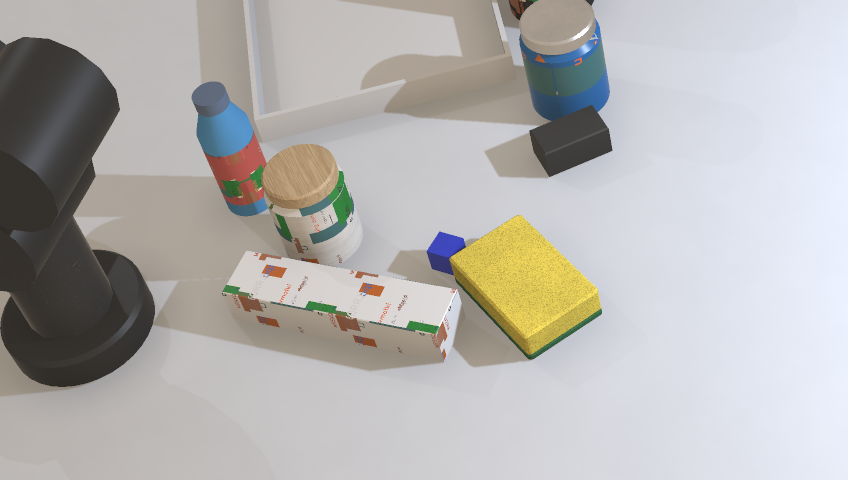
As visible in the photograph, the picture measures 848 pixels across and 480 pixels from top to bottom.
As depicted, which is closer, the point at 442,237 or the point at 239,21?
the point at 442,237

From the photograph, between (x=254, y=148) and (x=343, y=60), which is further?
(x=343, y=60)

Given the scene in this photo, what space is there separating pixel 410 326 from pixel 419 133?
25.8 centimetres

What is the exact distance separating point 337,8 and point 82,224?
34.2cm

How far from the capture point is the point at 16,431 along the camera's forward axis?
130.3cm

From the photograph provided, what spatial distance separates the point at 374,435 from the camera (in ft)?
4.02

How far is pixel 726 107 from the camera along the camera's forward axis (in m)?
1.38

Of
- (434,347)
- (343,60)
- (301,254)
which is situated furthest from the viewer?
(343,60)

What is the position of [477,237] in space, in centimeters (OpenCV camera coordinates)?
(4.6, -0.2, 134.0)

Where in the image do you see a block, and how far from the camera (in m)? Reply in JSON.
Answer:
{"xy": [571, 140], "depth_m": 1.350}

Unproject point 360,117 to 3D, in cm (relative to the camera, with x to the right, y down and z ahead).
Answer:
(-6.0, -11.5, 146.8)

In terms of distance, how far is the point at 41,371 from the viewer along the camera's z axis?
1308 mm

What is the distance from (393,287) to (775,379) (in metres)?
0.31

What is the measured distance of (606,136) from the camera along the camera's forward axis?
1357 mm

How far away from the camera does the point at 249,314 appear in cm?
131.9

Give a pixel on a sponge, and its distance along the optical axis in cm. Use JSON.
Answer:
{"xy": [526, 286], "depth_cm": 125.2}

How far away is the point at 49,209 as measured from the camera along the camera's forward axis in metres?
1.13

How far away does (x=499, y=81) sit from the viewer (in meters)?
1.46

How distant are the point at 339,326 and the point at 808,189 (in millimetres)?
405
